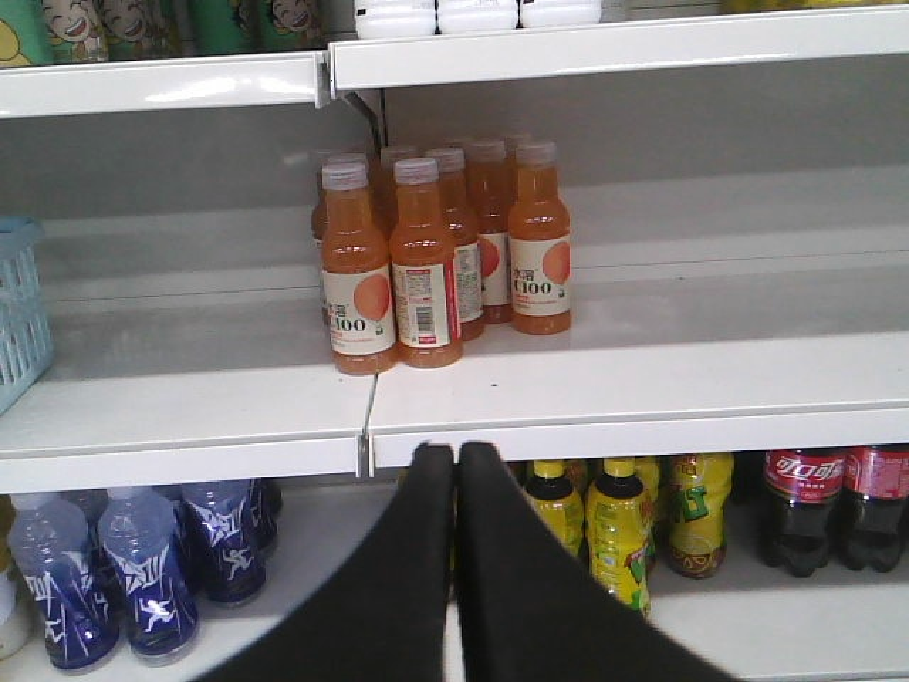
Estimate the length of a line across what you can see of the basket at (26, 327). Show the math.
Actual size ~ 16.9 cm
Endpoints: (26, 218), (26, 391)
Size in the image = 391 - 218 = 173 px
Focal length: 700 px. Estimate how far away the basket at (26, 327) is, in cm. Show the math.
Depth = focal length * actual size / size in the image = 700 * 16.9 / 173 = 68.4 cm
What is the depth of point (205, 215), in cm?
86.6
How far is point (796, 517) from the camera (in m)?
0.774
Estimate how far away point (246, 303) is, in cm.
89.0
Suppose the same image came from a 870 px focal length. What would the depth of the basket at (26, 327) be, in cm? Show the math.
Depth = focal length * actual size / size in the image = 870 * 16.9 / 173 = 85.0 cm
